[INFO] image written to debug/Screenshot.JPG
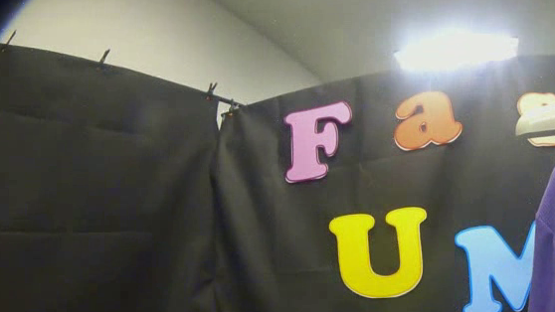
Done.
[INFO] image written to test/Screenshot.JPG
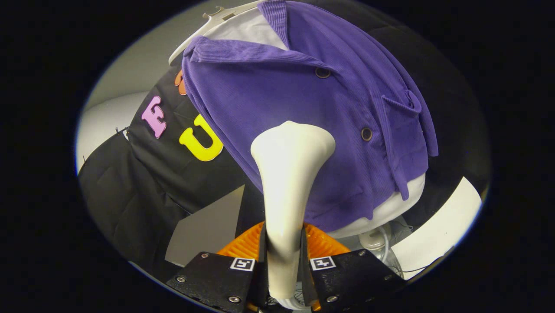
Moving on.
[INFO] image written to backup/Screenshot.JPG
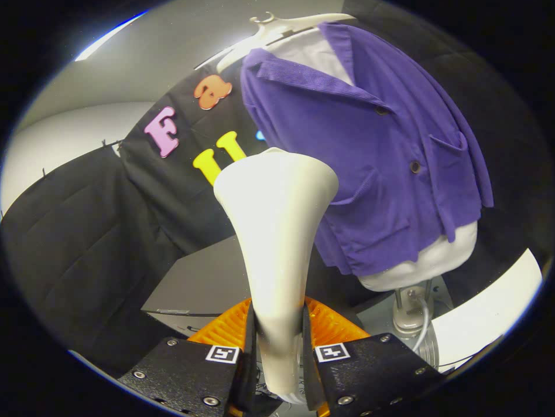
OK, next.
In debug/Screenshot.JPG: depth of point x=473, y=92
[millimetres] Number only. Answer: 873
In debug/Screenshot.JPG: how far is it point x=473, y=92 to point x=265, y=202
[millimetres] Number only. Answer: 787
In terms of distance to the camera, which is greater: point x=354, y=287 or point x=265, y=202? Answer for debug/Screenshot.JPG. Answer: point x=265, y=202
